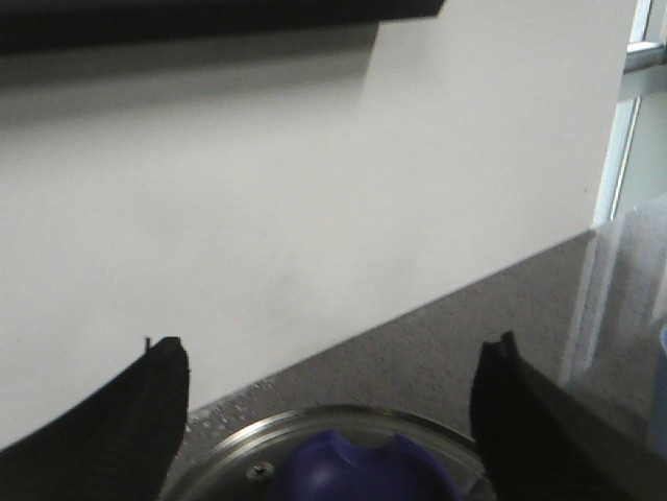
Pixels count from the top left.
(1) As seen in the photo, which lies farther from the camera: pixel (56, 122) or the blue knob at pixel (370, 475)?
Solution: pixel (56, 122)
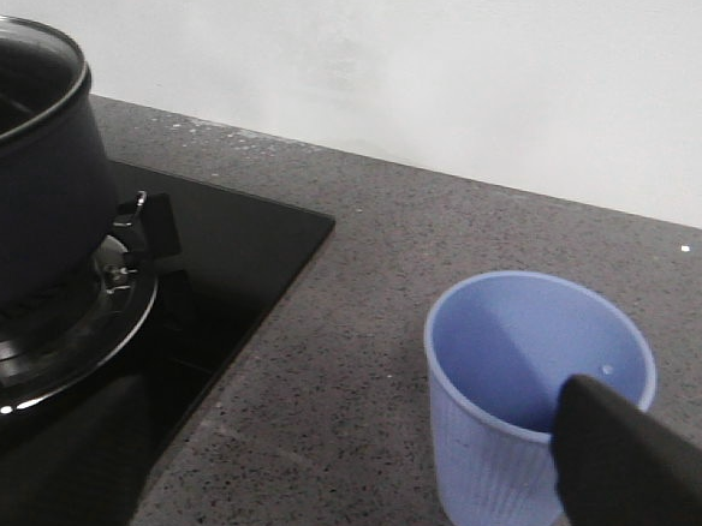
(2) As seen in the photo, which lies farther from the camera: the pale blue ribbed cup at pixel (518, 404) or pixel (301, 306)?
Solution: pixel (301, 306)
